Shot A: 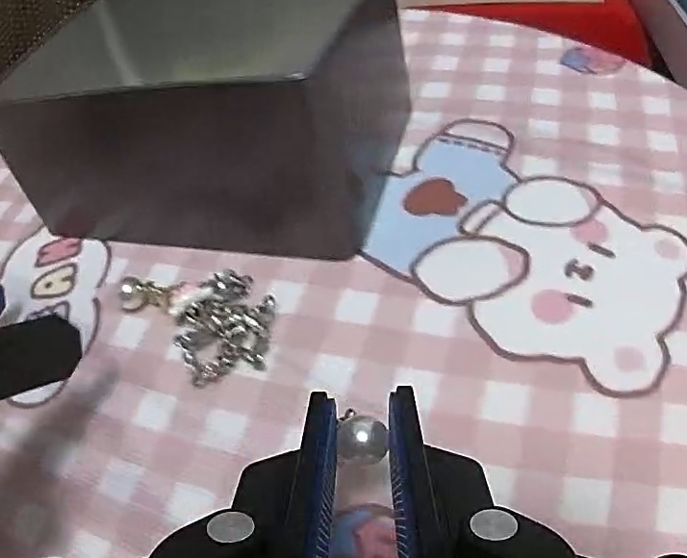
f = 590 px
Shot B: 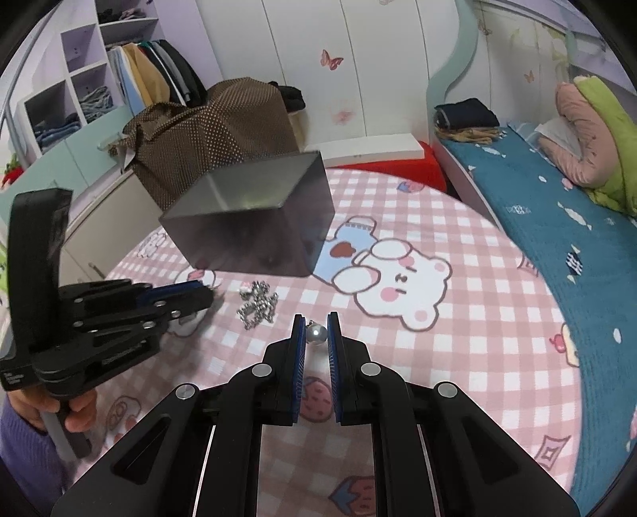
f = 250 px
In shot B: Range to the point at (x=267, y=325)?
Somewhere near 17.7 cm.
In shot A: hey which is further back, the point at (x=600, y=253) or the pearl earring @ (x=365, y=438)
The more distant is the point at (x=600, y=253).
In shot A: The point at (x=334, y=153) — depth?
Its depth is about 16.8 cm.
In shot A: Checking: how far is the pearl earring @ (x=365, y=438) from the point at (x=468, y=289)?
Looks like 6.7 cm.
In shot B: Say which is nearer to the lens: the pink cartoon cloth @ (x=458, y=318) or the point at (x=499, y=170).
Looks like the pink cartoon cloth @ (x=458, y=318).
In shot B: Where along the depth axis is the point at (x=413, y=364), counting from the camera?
13.0 cm.
